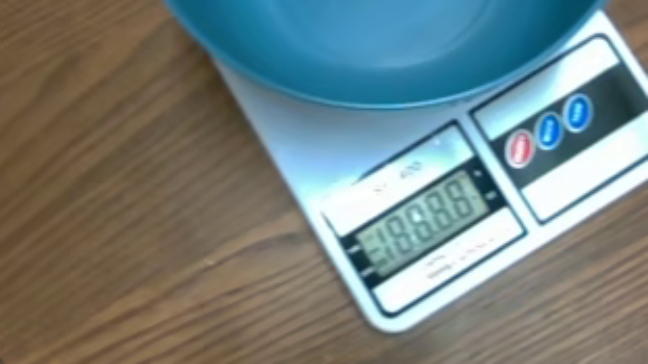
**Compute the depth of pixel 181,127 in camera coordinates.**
Around 31.2 cm.

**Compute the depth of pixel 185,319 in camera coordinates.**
Around 29.5 cm.

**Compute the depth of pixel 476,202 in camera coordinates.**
Around 27.5 cm.

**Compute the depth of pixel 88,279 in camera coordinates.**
Around 30.3 cm.

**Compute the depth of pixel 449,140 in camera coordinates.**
Around 27.7 cm.

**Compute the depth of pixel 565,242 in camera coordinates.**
Around 28.6 cm.

